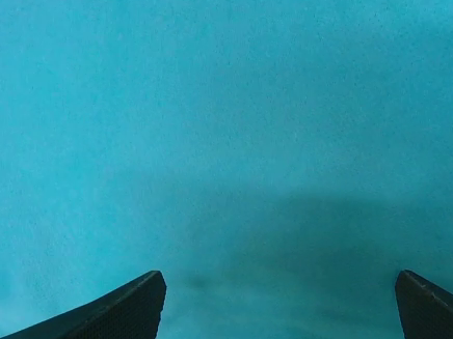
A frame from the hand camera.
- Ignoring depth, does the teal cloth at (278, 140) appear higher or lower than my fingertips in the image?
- Higher.
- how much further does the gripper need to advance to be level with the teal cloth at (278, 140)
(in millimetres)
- Around 36 millimeters.
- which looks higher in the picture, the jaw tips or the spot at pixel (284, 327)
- The jaw tips.
